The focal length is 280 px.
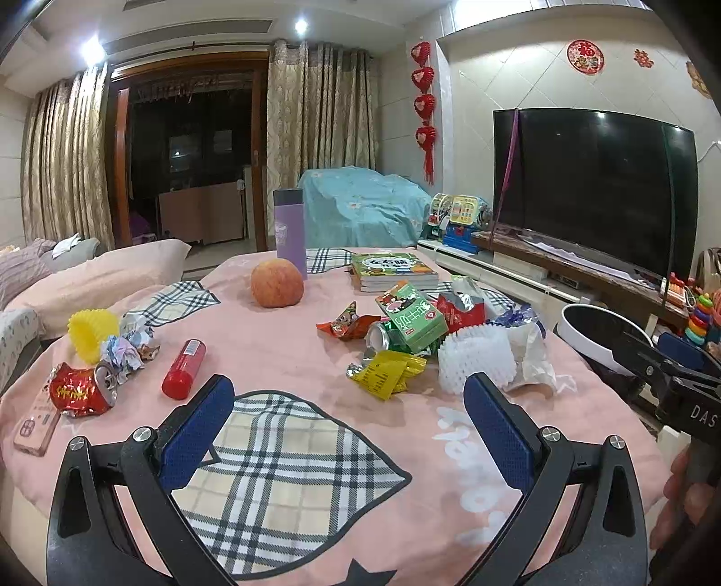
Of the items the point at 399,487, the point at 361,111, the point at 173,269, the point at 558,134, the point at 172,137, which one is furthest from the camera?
the point at 172,137

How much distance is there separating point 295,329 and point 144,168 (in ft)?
12.540

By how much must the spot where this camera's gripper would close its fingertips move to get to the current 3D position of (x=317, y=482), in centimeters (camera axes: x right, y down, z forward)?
(-2.2, 10.7, 4.7)

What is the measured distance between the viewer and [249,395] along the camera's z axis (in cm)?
26.9

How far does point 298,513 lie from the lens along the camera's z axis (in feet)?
0.494

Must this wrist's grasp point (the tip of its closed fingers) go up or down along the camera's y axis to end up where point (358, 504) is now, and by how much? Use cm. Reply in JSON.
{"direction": "down", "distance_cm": 11.4}

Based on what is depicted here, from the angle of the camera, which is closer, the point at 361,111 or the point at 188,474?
the point at 188,474

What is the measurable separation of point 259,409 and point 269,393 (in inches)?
0.91

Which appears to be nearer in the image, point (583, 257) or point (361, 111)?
point (583, 257)

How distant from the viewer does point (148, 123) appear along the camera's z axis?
2.356m

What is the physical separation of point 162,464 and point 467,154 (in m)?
2.153

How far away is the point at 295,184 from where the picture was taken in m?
2.365

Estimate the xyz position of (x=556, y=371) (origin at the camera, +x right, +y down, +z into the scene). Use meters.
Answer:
(0.272, 0.097, 0.275)

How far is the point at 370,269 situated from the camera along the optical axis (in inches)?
22.17

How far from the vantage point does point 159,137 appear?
8.332 ft

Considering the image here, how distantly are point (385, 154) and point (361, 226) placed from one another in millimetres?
1314

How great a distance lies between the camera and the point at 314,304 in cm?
47.7

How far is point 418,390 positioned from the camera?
0.276m

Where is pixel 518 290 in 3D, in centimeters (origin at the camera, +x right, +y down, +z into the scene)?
(84.4, -3.0, 118.5)

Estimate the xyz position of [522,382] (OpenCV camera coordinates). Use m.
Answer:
(0.184, 0.090, 0.240)

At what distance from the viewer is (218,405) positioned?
0.090 m

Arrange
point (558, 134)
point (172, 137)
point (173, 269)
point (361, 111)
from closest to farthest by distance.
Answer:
point (558, 134) → point (173, 269) → point (361, 111) → point (172, 137)

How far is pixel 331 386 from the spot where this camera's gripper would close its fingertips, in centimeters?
16.8

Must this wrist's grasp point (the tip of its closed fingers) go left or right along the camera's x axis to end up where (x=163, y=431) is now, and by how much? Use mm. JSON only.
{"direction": "left", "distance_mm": 55}

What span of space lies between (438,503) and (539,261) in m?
1.283

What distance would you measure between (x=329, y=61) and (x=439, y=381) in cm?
292.4

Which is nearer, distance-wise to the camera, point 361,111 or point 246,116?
point 361,111
